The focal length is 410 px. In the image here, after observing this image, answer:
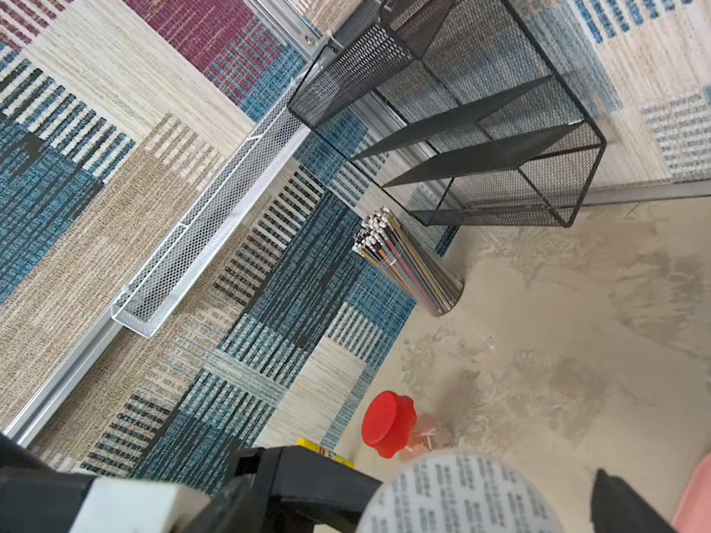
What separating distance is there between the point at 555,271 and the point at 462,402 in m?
0.21

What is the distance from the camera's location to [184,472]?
72.6cm

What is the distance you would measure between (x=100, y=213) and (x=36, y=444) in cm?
31.2

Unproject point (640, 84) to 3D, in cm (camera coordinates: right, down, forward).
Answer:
(32.3, -19.2, 41.8)

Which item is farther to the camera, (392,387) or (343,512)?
(392,387)

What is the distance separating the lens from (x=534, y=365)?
0.48 meters

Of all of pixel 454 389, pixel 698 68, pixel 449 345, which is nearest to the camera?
pixel 698 68

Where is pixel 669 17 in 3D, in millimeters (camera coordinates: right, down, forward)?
(302, -224, 351)

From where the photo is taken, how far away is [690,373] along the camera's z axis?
331 mm

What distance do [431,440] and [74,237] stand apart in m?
0.56

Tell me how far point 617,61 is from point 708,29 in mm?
91

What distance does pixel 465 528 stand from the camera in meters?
0.09

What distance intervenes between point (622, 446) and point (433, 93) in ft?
1.75

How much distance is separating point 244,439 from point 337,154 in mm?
505

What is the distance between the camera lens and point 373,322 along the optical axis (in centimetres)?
83.6

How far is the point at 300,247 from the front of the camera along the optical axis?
2.539 feet

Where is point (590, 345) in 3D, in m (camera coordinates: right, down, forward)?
(0.270, 0.084, 0.431)

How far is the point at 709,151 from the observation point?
0.42 metres

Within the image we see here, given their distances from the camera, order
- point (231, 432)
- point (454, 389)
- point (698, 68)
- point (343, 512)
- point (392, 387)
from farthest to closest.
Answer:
1. point (231, 432)
2. point (392, 387)
3. point (454, 389)
4. point (698, 68)
5. point (343, 512)

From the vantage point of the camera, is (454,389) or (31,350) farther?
(31,350)

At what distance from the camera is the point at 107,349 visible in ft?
2.22

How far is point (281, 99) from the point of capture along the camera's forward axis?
0.71 m

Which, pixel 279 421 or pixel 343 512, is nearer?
pixel 343 512
